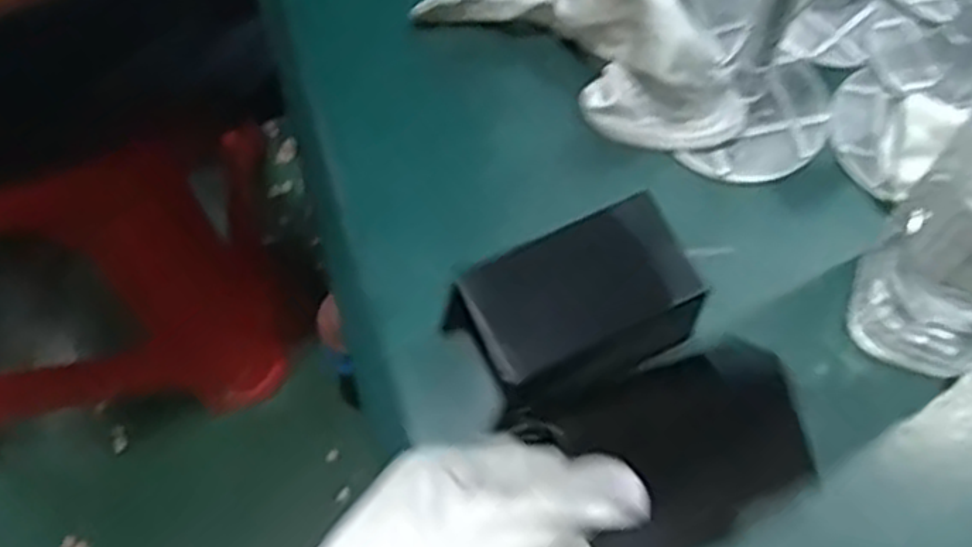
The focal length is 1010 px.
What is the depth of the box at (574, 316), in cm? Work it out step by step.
Edge pixels: (443, 330), (670, 227)
Actual size: about 10.9 cm
Size in pixels = sqrt((670 - 443)^2 + (330 - 227)^2) = 249 px
Depth = focal length * actual size / size in pixels = 1010 * 10.9 / 249 = 44.2 cm
